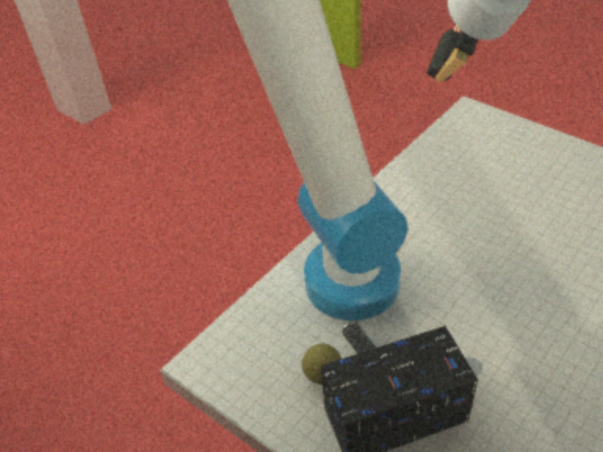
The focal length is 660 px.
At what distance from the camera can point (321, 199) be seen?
1.971 feet

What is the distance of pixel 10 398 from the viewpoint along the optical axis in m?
1.441

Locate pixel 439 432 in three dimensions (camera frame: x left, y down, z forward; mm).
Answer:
(-129, 193, 595)

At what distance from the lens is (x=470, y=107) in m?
0.975

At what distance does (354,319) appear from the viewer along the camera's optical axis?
69.1 cm

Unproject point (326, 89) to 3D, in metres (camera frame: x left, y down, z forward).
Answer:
(-0.020, -0.105, 0.511)

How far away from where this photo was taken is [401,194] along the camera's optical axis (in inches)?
33.09

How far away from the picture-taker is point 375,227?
2.024ft

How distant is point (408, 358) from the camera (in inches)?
22.47

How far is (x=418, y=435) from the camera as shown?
1.919 ft
